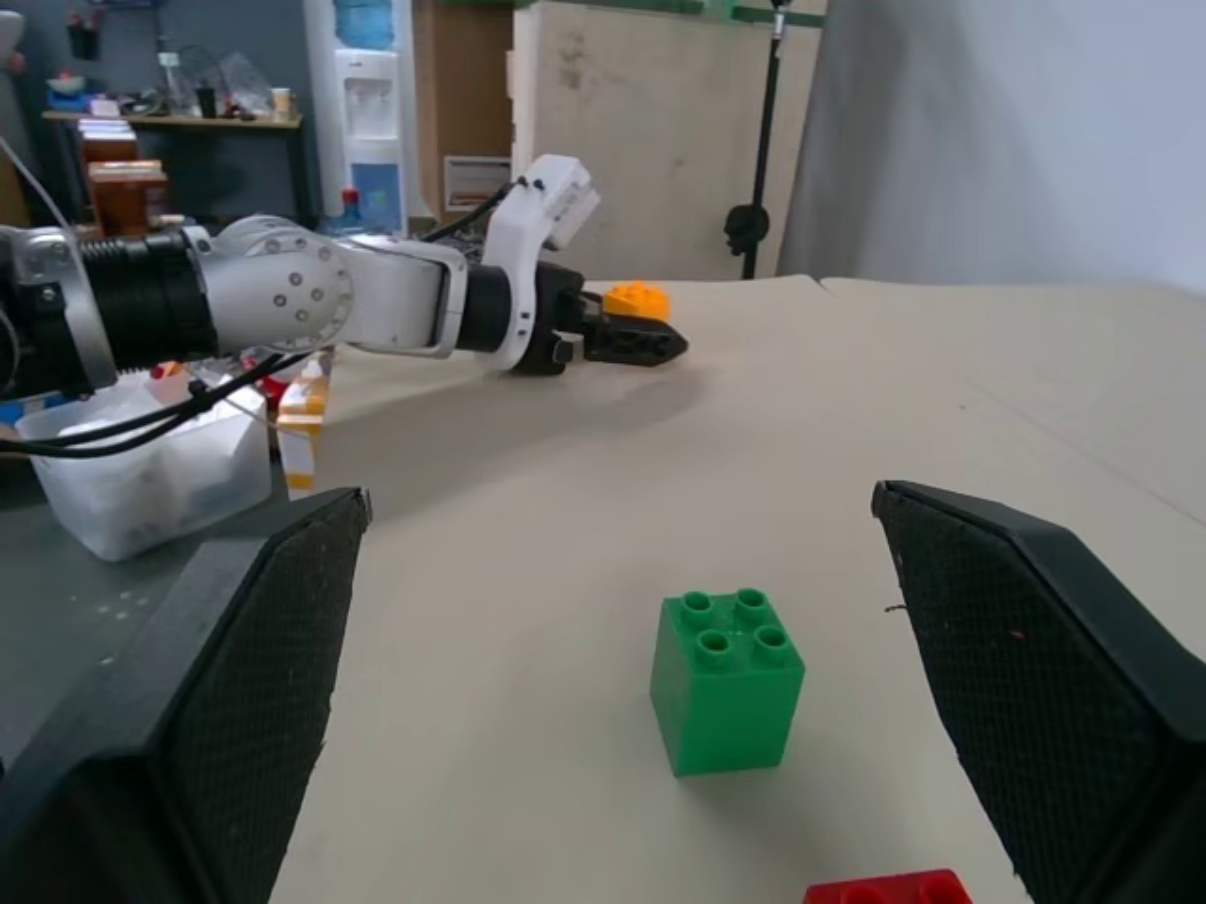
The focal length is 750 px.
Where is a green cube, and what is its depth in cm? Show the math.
Location: (724, 678)
Edges: (721, 593), (733, 770)
Size in the image = √((733 − 721)² + (770 − 593)²) = 177 px
Physical size ≈ 4.8 cm
Depth = focal length × physical size / size in the image = 750 × 4.8 / 177 = 20.3 cm
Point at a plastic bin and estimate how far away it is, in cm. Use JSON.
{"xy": [130, 481], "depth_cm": 119.5}
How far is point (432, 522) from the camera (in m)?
0.306
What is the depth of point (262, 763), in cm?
6.7
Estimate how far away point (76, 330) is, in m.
0.289
